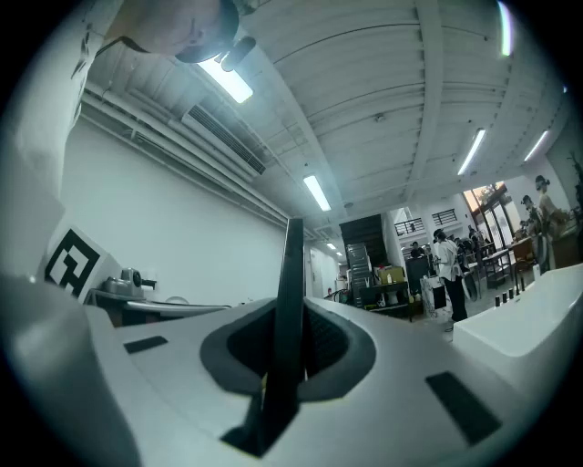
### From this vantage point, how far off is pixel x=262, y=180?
8 ft

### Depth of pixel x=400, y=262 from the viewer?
9 ft

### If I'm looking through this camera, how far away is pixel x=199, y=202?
6 ft

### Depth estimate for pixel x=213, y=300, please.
5 ft

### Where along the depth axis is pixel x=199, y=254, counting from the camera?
5 ft

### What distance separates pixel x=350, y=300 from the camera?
12 ft

